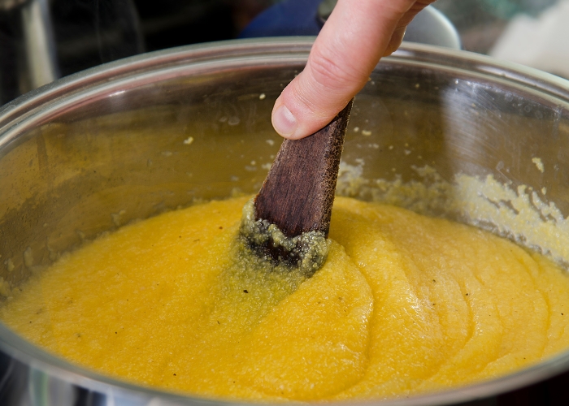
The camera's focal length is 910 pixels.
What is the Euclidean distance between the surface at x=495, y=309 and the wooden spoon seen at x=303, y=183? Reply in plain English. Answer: My estimate is 10.3 cm.
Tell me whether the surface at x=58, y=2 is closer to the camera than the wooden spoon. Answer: No.
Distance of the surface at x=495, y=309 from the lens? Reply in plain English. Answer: 40.8 cm, roughly.
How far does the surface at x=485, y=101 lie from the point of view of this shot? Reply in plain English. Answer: Estimated at 45.2 cm.
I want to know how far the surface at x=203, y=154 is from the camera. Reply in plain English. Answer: Estimated at 47.2 cm.
